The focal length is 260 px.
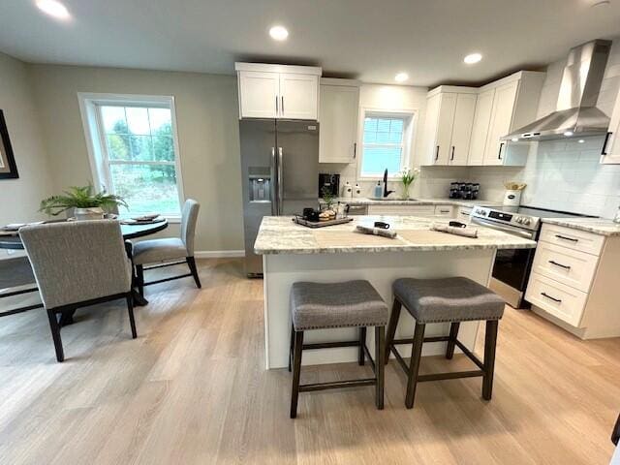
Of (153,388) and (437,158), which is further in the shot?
(437,158)

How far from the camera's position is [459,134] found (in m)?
3.46

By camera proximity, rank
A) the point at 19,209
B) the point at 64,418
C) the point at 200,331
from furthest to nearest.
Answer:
the point at 19,209
the point at 200,331
the point at 64,418

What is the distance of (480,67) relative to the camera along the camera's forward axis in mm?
2891

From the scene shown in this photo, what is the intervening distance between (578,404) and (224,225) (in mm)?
3773

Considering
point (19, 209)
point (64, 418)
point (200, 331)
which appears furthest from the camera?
point (19, 209)

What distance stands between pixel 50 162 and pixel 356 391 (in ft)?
14.3

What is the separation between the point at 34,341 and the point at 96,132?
8.65 ft

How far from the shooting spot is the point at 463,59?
106 inches

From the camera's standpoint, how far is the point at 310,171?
2947mm

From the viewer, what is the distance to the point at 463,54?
8.51 ft

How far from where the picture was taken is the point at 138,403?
144 cm

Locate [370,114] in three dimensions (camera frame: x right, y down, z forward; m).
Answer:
(0.88, -1.71, 3.71)

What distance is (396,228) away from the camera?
1.71m

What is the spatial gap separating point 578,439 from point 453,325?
71cm

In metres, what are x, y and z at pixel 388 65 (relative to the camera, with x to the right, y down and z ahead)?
(0.90, -1.90, 2.90)

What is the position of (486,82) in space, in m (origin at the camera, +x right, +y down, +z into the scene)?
(2.33, -1.97, 3.37)

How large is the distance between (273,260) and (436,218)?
1.46 m

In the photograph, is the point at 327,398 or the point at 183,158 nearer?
the point at 327,398

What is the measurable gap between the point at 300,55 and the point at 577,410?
3497 millimetres

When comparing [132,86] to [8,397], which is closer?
[8,397]

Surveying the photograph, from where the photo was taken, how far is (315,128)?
2.85 m

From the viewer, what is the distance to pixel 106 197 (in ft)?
7.03
